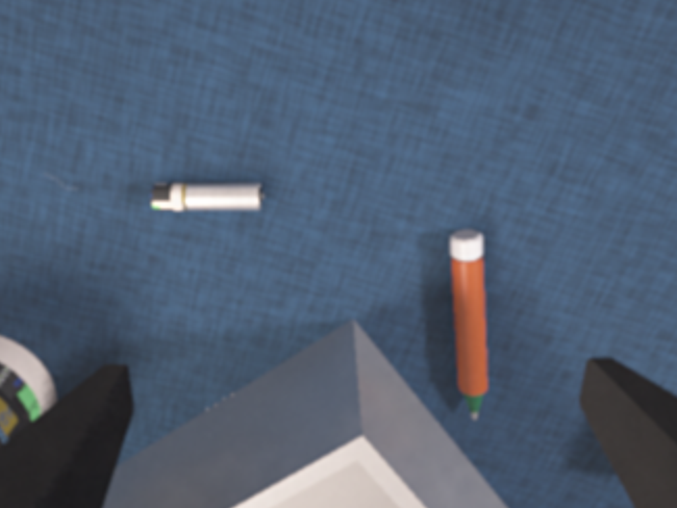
1. Depth estimate for the marker at x=469, y=317, please. I need it in cm. Format: JSON
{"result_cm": 25.6}
2. is the spot at x=180, y=5 nearer to camera compared to the spot at x=334, y=277
Format: JSON
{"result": true}
3. What's the range from the camera to the battery at x=207, y=196 (cm)? Format: JSON
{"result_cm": 23.4}
